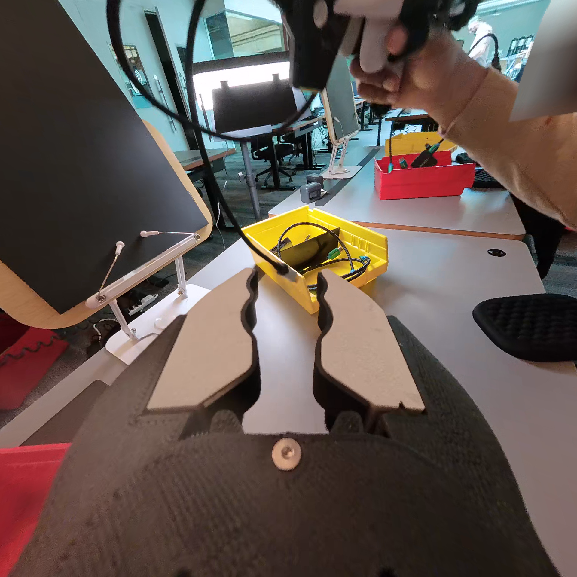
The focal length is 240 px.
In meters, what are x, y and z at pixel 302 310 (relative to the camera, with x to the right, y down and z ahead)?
(0.029, 0.046, 0.506)

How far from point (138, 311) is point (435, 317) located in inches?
69.55

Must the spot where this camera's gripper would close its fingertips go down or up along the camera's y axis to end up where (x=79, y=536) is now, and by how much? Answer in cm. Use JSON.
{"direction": "down", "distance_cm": 4.9}

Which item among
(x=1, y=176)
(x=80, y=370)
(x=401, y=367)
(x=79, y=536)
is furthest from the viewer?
(x=80, y=370)

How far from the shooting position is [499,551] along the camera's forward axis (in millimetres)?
39

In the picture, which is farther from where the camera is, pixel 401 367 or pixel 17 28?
pixel 17 28

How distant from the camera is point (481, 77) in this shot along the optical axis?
0.271 metres

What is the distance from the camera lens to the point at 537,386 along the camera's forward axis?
332mm

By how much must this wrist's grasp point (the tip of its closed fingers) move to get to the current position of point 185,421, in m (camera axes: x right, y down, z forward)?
(-0.025, 0.042, -0.085)

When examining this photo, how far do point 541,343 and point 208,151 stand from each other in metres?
2.502

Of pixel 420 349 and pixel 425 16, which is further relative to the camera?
pixel 425 16

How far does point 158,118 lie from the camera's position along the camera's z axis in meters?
4.420

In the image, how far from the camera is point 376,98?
0.289 m

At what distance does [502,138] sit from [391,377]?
0.373 m

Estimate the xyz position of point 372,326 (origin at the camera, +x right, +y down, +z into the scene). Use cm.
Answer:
(3.1, 1.4, 8.9)

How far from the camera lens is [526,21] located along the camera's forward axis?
3.788 m

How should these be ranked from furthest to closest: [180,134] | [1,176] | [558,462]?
[180,134]
[1,176]
[558,462]

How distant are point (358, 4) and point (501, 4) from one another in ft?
21.882

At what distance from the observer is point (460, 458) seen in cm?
5.3

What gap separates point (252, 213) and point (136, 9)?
4051 millimetres

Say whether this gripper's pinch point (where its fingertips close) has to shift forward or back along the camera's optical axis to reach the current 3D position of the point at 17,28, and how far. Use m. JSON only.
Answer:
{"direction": "forward", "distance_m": 0.178}

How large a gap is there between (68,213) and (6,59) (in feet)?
0.651

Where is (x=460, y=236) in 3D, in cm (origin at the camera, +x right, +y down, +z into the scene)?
(45.9, -13.8, 64.7)

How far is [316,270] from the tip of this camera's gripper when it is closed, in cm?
46.6

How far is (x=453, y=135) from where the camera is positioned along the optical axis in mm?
313

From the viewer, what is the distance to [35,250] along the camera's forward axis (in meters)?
0.309

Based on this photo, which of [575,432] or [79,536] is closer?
[79,536]
